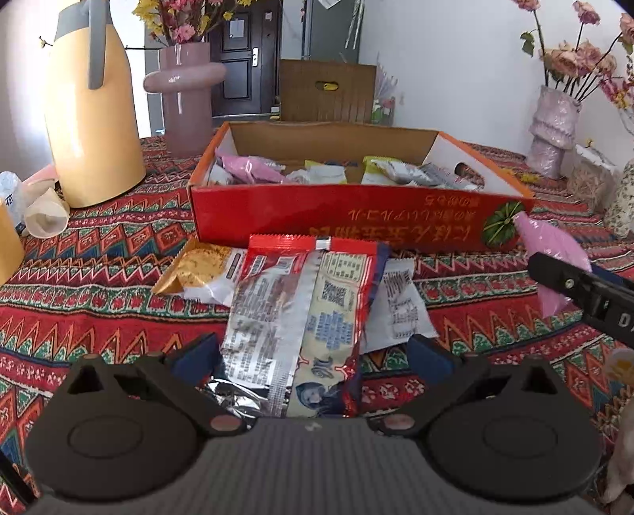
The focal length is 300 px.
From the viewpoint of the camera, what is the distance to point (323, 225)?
22.4cm

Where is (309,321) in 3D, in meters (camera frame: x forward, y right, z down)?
(0.151, -0.002, 0.030)

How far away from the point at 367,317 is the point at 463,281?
11.3 centimetres

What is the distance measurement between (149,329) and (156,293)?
0.035 meters

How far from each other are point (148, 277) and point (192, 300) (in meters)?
0.051

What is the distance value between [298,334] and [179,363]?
0.064 metres

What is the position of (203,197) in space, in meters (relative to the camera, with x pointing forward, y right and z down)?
(0.195, -0.077, -0.047)

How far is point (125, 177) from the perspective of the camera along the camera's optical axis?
13.05 inches

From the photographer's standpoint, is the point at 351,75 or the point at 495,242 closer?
the point at 495,242

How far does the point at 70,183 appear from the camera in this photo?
284 mm

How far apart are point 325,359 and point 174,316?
0.378ft

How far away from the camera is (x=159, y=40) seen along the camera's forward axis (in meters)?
0.316

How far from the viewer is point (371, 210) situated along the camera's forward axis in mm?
220

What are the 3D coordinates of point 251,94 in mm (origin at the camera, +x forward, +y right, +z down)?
(3959, -952, -2608)

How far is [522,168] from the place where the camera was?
0.577 metres

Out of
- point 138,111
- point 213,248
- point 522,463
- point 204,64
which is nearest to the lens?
point 522,463

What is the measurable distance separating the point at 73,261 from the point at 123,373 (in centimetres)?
23.7

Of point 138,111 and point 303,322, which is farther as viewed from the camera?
point 138,111

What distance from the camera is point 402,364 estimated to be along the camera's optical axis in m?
0.171

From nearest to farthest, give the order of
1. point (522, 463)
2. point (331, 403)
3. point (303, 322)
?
point (522, 463) < point (331, 403) < point (303, 322)

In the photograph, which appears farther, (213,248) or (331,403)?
(213,248)

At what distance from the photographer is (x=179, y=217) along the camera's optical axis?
291mm

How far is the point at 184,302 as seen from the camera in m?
0.201
